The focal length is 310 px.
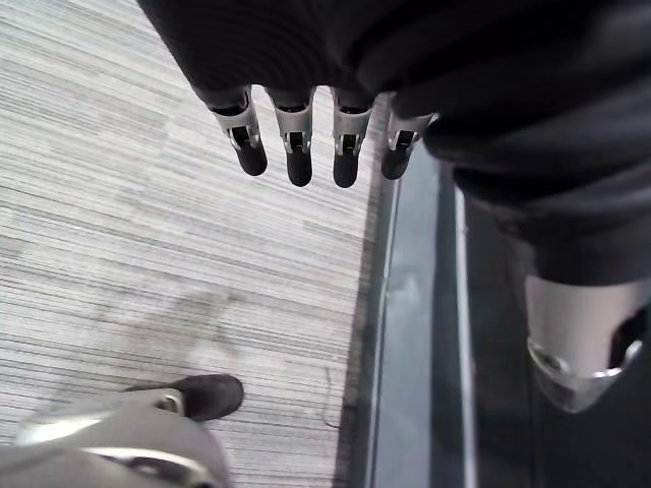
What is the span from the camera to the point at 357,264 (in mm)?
657

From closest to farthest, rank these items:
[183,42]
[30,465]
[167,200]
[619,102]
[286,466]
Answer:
[619,102] → [183,42] → [30,465] → [286,466] → [167,200]

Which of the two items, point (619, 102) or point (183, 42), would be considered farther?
point (183, 42)

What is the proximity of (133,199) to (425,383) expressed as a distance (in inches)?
22.71

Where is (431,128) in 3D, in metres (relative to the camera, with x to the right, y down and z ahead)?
(0.022, -0.029, 0.071)

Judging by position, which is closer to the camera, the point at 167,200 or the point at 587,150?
the point at 587,150

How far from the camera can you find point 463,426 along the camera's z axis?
48.9cm

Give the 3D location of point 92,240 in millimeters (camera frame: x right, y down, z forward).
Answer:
(-388, -20, 495)

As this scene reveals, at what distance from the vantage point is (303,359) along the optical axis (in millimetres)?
561

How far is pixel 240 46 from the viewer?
70 millimetres

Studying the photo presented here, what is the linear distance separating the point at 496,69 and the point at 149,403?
38.7cm

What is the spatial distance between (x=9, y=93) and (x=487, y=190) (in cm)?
77.1

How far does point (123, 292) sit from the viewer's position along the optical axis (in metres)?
0.490

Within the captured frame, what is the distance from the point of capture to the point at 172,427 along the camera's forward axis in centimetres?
23.0

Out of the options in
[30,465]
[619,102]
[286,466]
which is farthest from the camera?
[286,466]

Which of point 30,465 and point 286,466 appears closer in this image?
point 30,465

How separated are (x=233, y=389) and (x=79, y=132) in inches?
20.04

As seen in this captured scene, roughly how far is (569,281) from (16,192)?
0.687m

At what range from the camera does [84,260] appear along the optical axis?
0.483 meters

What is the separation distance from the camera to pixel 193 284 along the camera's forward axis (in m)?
0.531

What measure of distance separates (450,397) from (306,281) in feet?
1.039

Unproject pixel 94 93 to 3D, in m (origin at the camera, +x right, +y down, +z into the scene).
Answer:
(-0.436, -0.290, 0.559)

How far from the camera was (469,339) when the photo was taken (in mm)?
535
